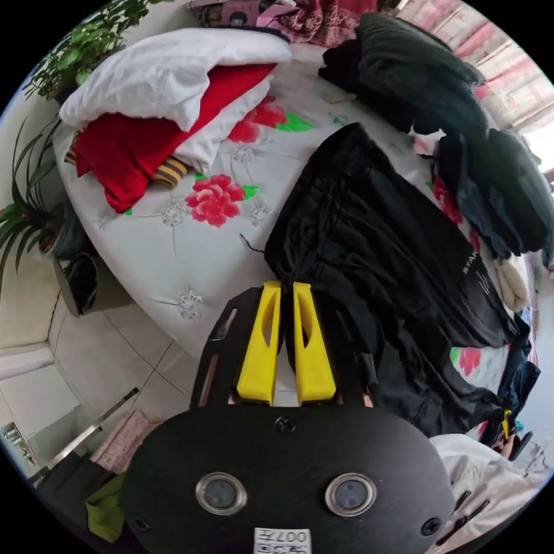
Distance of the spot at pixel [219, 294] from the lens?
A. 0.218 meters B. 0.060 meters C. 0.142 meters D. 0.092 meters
A
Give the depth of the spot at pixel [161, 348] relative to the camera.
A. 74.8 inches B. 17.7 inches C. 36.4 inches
C
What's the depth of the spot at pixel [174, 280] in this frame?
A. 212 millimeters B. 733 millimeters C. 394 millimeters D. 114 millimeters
A
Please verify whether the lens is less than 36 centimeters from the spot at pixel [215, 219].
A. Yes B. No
A
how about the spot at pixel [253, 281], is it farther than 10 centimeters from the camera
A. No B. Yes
B
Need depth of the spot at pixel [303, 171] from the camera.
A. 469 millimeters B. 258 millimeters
B
